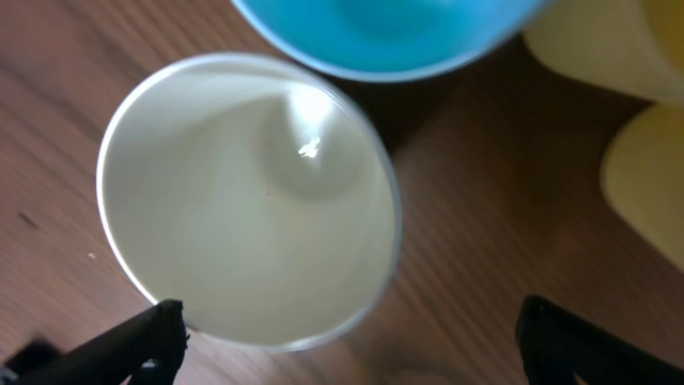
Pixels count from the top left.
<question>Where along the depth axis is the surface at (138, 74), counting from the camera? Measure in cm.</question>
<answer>roughly 16.3 cm</answer>
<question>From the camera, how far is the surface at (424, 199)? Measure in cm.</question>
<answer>roughly 16.6 cm</answer>
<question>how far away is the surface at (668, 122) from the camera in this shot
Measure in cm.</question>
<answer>roughly 12.9 cm</answer>
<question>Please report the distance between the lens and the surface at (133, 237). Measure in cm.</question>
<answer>roughly 10.1 cm</answer>
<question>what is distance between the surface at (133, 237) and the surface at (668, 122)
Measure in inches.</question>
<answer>roughly 7.4 in</answer>
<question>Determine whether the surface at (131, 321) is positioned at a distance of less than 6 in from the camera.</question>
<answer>yes</answer>
